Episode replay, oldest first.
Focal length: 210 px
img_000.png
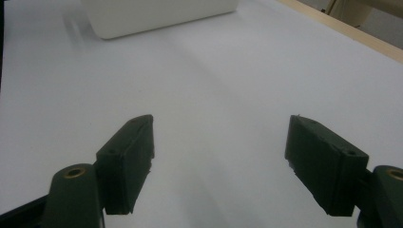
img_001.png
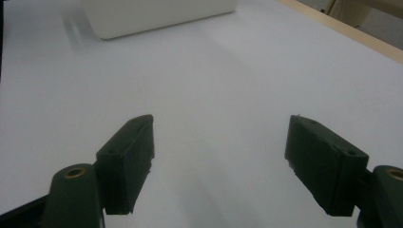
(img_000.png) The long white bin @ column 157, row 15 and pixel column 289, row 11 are 267 millimeters apart.
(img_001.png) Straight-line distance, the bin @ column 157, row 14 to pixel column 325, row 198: 329 millimeters.
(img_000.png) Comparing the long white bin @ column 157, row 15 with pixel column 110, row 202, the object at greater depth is the long white bin @ column 157, row 15.
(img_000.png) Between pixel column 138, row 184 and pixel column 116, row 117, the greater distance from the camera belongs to pixel column 116, row 117.
